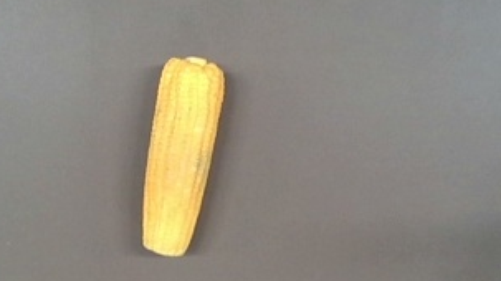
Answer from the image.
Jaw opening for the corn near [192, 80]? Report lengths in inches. around 1.9 in
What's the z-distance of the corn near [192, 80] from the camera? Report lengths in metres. around 0.476 m
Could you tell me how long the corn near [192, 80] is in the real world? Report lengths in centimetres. around 15.5 cm
